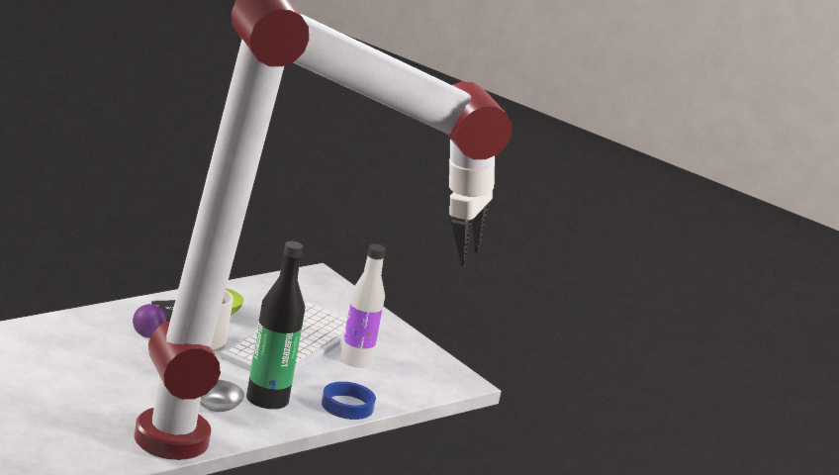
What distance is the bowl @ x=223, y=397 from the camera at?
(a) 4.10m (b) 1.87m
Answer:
a
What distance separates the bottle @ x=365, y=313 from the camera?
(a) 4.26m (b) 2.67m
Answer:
a
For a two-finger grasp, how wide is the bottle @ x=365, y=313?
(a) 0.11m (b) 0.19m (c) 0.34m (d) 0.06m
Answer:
d
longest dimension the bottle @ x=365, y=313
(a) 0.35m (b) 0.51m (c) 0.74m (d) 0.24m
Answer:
d
